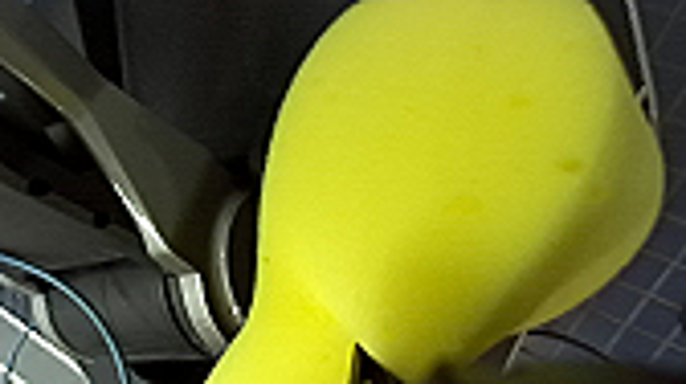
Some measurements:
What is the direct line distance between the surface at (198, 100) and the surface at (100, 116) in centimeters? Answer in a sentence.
The distance is about 17.6 cm.
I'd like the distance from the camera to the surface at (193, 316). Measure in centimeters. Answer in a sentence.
I'd estimate 20.5 cm.
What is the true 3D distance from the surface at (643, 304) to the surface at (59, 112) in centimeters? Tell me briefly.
Somewhere around 66.9 cm.
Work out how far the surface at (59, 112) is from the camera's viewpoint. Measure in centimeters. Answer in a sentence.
Its depth is about 16.5 cm.
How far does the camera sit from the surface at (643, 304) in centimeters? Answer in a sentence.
The camera is 48.7 cm from the surface at (643, 304).
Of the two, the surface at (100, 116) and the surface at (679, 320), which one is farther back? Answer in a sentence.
The surface at (679, 320) is farther.
